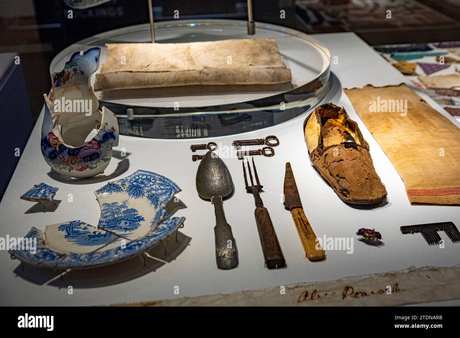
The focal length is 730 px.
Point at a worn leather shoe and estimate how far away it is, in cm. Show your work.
Pixel: (342, 155)
Endpoints: (315, 108), (371, 203)
Size in pixels = sqrt((371 - 315)^2 + (203 - 108)^2) = 110 px
Real size: about 15.5 cm
Depth = focal length * real size / size in pixels = 730 * 15.5 / 110 = 102.9 cm
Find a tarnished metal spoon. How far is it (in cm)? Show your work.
Pixel: (215, 192)
Endpoints: (208, 151), (229, 268)
Size in pixels = sqrt((229 - 208)^2 + (268 - 151)^2) = 119 px
Real size: about 16.3 cm
Depth = focal length * real size / size in pixels = 730 * 16.3 / 119 = 100.0 cm
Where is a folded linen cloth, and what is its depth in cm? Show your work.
Pixel: (192, 65)
Endpoints: (101, 67), (282, 62)
Size in pixels = sqrt((282 - 101)^2 + (67 - 62)^2) = 181 px
Real size: about 31.8 cm
Depth = focal length * real size / size in pixels = 730 * 31.8 / 181 = 128.3 cm
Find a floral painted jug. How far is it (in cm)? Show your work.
Pixel: (77, 121)
Endpoints: (76, 52), (78, 177)
Size in pixels = sqrt((78 - 76)^2 + (177 - 52)^2) = 125 px
Real size: about 18.7 cm
Depth = focal length * real size / size in pixels = 730 * 18.7 / 125 = 109.2 cm
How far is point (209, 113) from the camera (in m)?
1.166
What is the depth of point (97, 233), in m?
0.916
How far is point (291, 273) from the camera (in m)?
0.886
